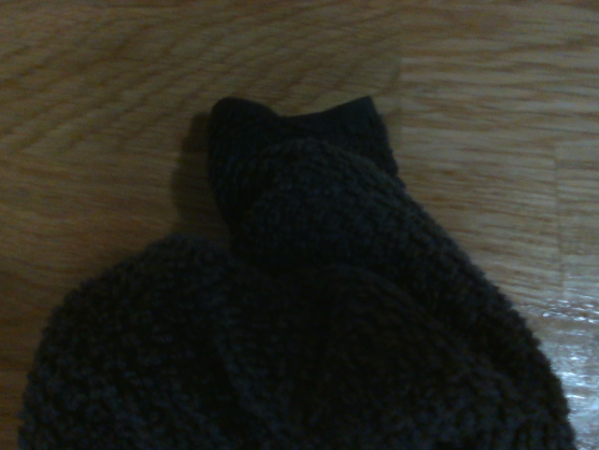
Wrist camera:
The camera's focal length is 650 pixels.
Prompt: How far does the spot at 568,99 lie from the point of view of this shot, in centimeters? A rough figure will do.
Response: 22 centimeters.

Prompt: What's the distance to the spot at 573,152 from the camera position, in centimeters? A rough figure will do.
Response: 22 centimeters.

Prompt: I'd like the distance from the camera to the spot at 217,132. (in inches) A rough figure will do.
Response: 8 inches.

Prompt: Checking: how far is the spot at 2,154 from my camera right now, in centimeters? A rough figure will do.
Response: 22 centimeters.

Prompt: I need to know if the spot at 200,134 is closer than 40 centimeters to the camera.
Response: Yes.

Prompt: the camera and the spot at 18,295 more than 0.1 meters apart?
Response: Yes.

